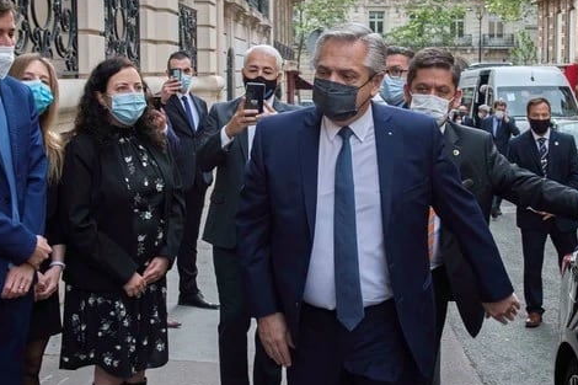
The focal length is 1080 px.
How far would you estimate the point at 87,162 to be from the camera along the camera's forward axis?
472cm

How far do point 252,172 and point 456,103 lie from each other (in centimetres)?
161

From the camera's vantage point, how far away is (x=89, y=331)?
15.4 ft

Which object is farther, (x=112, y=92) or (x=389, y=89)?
(x=389, y=89)

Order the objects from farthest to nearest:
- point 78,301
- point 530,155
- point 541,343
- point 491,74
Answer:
point 491,74, point 530,155, point 541,343, point 78,301

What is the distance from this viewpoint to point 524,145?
34.3ft

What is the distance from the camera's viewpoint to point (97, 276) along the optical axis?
185 inches

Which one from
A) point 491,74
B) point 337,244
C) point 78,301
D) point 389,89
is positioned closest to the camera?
point 337,244

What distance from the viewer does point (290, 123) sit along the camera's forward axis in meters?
4.12

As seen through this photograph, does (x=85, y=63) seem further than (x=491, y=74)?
No

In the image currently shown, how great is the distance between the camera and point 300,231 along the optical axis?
398 cm

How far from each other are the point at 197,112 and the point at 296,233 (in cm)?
549

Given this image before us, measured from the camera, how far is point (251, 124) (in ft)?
18.2

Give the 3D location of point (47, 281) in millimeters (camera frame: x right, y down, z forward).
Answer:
(-1027, 376, 4536)

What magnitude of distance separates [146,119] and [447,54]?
4.89ft

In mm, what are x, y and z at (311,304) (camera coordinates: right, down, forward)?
(85, 418, 4024)

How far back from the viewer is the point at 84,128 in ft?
15.8

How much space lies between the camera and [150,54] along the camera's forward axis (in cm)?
1494

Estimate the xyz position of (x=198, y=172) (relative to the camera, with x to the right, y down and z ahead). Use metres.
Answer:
(-0.74, -0.16, 8.77)

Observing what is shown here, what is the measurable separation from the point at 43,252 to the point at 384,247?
4.37 feet

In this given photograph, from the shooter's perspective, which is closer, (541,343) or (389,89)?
(389,89)

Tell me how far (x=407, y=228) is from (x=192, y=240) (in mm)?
5481

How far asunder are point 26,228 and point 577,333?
7.62 ft
